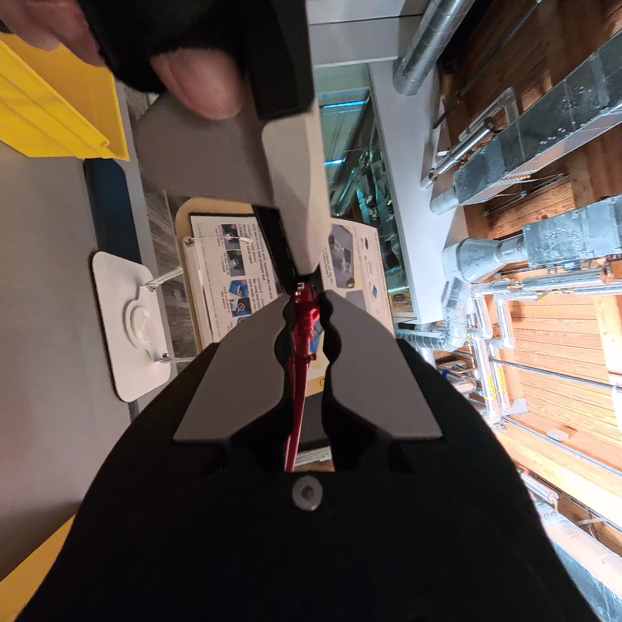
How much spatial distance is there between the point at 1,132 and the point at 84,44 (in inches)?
11.74

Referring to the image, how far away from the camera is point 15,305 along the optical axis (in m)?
0.252

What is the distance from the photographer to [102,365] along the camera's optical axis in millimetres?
350

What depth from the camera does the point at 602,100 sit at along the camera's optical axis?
4.329 feet

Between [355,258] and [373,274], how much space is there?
76mm

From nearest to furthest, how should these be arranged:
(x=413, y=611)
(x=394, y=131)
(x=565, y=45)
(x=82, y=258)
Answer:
(x=413, y=611), (x=82, y=258), (x=565, y=45), (x=394, y=131)

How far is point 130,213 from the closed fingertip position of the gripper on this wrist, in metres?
0.519

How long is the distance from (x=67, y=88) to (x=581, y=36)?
2.969 m

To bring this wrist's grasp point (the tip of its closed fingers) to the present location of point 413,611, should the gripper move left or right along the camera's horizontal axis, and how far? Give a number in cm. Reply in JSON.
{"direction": "right", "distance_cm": 1.6}

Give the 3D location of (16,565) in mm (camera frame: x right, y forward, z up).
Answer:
(-240, 213, -207)

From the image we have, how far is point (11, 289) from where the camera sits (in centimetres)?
25.1

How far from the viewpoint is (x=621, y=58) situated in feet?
4.019

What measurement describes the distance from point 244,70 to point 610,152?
2834mm

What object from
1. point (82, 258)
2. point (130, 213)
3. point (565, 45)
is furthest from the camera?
point (565, 45)

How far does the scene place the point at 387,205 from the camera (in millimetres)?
3676

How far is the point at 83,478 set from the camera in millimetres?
289

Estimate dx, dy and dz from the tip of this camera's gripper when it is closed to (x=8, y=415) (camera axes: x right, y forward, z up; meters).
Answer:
(-0.263, 0.083, -0.098)

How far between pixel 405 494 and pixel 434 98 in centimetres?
397.8

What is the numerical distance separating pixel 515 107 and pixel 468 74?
136.7 cm

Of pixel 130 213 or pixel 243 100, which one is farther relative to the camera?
pixel 130 213

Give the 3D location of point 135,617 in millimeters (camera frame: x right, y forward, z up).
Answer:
(-25, 37, -43)

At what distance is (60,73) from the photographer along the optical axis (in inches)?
11.90

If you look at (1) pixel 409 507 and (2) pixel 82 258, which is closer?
(1) pixel 409 507

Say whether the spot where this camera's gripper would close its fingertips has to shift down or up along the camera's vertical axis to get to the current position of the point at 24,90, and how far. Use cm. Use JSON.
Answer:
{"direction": "up", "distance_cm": 17.3}

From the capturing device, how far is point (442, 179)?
9.584 feet

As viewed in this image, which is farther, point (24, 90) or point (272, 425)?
point (24, 90)

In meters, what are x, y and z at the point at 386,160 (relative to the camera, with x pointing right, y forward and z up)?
(0.840, 2.912, 1.683)
